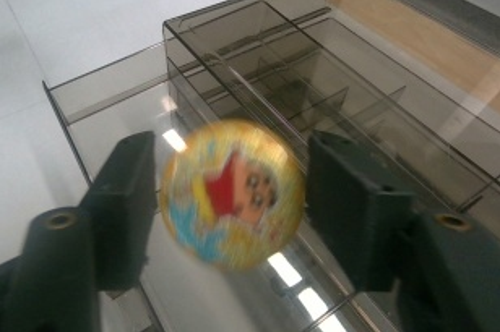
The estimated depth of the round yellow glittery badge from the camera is 8.6 cm.
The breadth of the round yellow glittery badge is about 3.4 cm.
